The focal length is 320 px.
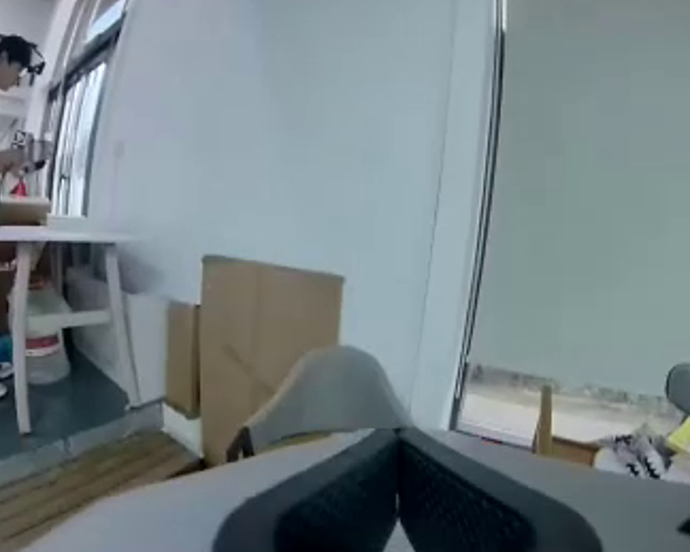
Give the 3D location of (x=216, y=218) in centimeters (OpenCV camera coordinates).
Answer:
(-52.2, -22.9, 126.9)

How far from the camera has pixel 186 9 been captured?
1.401 metres

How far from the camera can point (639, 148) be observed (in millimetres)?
699

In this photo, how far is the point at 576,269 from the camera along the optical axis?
830 millimetres

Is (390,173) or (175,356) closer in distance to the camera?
(390,173)

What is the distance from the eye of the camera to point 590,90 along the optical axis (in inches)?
29.71

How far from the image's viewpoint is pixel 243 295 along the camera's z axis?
1.157 meters

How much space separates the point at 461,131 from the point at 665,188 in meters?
0.674

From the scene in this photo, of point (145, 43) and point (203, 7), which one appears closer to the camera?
point (203, 7)

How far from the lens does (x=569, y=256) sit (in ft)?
2.750

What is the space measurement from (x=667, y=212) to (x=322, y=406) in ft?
4.013

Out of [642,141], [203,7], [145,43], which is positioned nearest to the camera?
[642,141]

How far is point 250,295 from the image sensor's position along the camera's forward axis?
3.758 ft

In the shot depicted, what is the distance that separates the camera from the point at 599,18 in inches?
27.47

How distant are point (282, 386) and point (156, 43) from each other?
6.585 ft

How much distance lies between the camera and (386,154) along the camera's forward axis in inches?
35.49

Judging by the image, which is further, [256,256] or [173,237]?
[173,237]

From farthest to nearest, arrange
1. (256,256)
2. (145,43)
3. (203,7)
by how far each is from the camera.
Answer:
(145,43)
(203,7)
(256,256)

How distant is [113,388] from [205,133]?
4.277 feet

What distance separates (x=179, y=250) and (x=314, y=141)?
0.812m

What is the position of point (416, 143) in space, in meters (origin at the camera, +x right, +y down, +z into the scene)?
(0.195, -0.376, 0.854)

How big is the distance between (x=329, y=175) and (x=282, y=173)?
194 millimetres

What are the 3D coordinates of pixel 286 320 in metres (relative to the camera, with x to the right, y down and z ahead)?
(-0.199, 0.151, 1.085)
